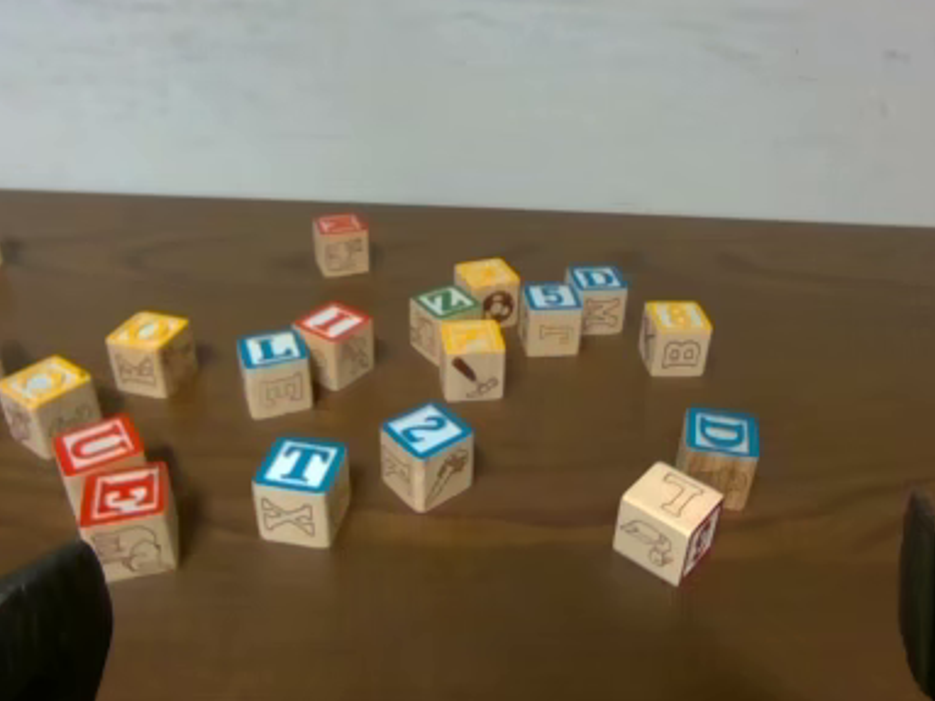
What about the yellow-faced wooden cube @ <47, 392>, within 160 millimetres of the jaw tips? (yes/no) no
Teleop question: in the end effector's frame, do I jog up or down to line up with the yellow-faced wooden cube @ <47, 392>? down
